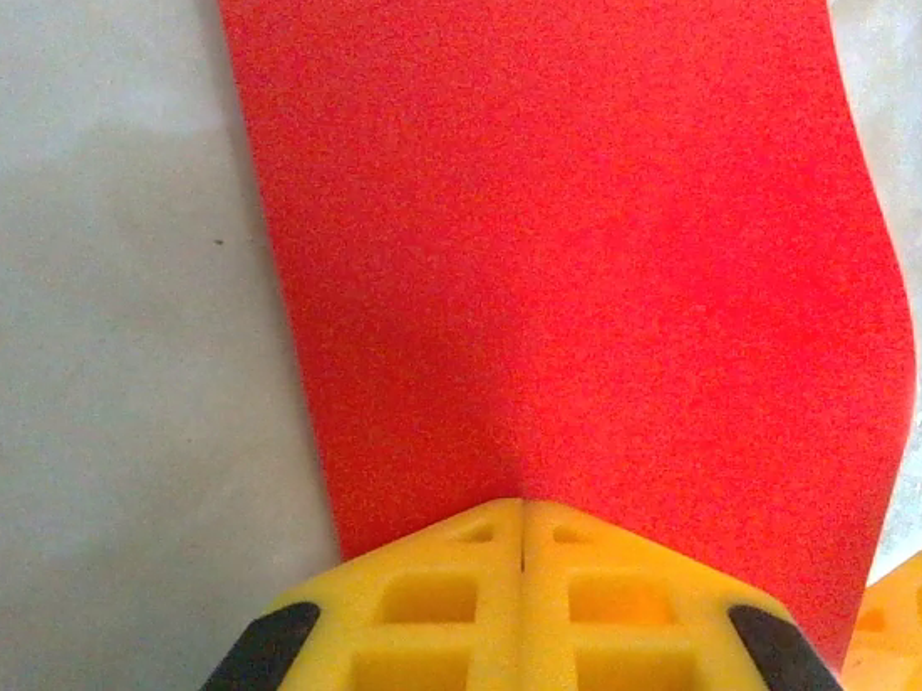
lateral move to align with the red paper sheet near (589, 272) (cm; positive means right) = 0.9
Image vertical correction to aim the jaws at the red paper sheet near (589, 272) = up
